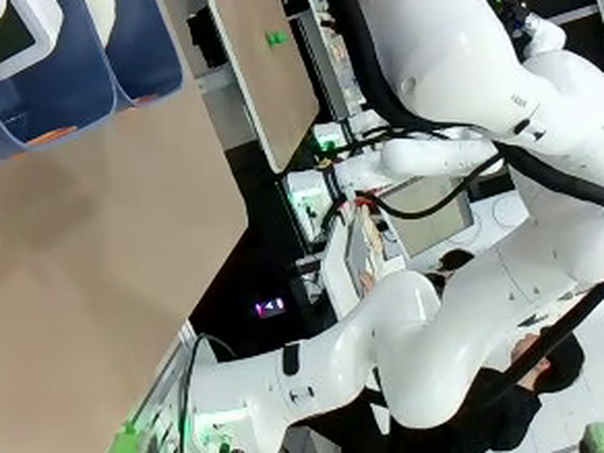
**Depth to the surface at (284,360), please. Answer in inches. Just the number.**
42.0

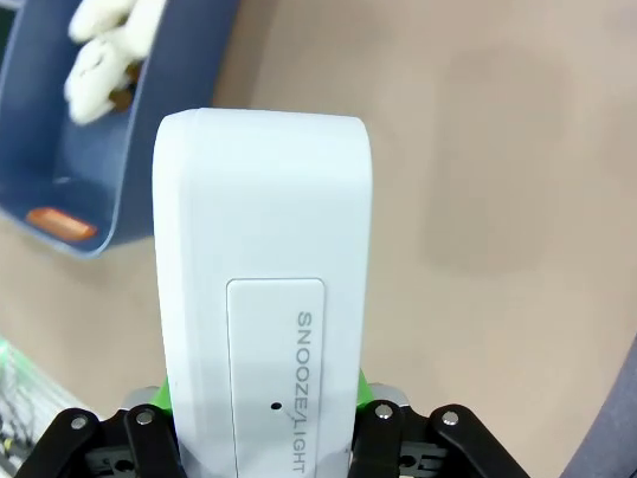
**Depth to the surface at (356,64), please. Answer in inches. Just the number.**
11.8

